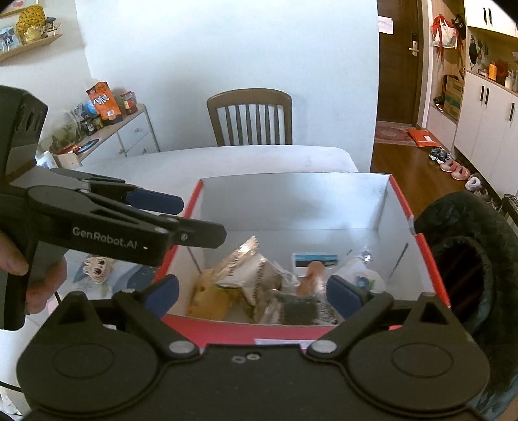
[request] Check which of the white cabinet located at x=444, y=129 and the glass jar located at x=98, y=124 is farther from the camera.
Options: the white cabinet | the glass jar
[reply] the white cabinet
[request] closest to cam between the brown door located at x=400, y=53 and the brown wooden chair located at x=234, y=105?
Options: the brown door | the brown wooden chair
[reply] the brown wooden chair
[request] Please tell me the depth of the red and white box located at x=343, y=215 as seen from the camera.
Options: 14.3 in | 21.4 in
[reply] 14.3 in
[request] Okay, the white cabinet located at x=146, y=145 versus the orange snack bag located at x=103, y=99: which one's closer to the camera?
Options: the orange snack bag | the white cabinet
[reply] the orange snack bag
